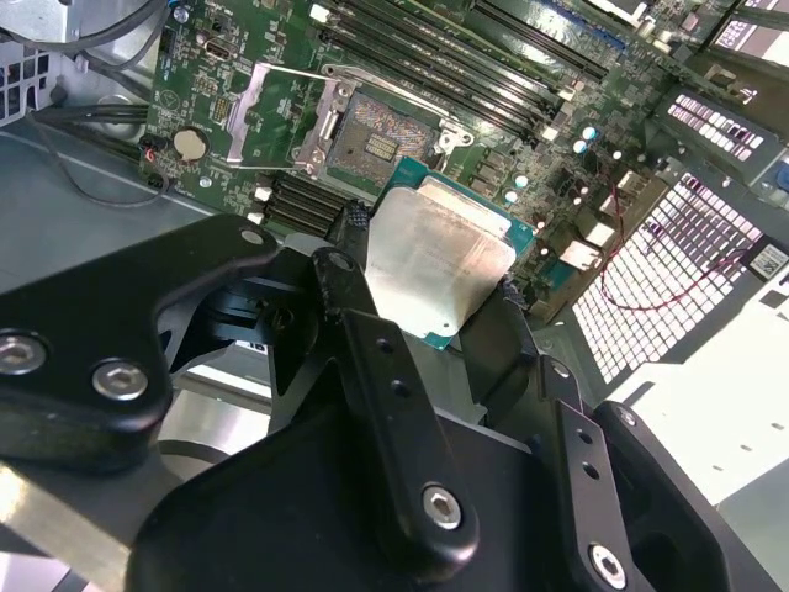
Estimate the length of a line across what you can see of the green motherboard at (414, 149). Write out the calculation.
True size ~ 31.3 cm
Endpoints: (162, 149), (642, 149)
Size in the image = 642 - 162 = 480 px
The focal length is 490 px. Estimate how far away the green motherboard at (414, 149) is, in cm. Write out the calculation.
Depth = focal length * true size / size in the image = 490 * 31.3 / 480 = 32.0 cm
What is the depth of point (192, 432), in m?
0.366
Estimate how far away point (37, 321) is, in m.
0.061
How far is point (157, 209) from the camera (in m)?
0.320
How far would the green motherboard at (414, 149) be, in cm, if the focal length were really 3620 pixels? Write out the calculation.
Depth = focal length * true size / size in the image = 3620 * 31.3 / 480 = 236.1 cm
